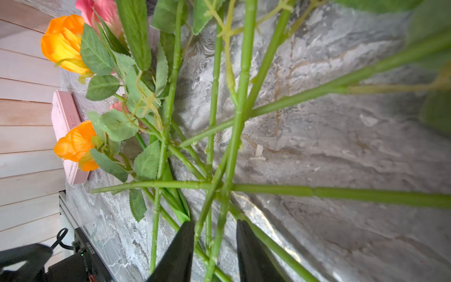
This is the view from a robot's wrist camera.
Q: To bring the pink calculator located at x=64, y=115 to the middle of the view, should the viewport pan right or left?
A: left
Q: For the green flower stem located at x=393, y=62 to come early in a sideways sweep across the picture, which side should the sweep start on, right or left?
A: right
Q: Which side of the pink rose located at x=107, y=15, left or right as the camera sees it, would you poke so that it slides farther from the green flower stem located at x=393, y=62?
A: right
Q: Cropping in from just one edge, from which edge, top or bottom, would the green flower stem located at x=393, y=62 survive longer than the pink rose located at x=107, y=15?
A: top
